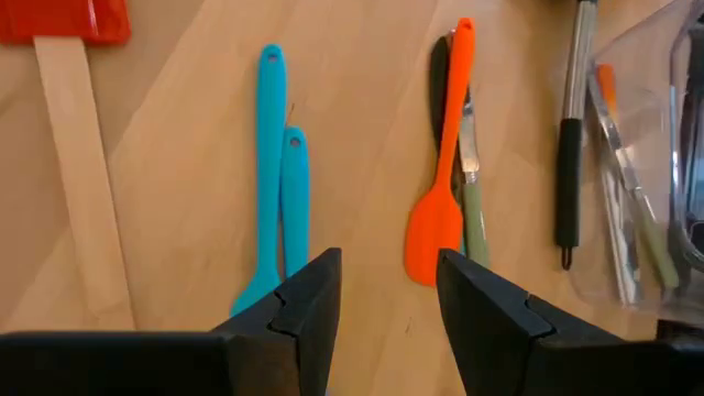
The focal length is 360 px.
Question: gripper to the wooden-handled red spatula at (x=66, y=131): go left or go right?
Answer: Left.

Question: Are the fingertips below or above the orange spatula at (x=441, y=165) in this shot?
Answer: Below.

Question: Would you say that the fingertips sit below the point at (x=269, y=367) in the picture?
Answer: No.

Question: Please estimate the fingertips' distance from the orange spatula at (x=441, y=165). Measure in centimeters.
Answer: Around 16.2 cm.

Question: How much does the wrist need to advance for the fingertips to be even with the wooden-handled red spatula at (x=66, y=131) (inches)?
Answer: Around 3.1 in.

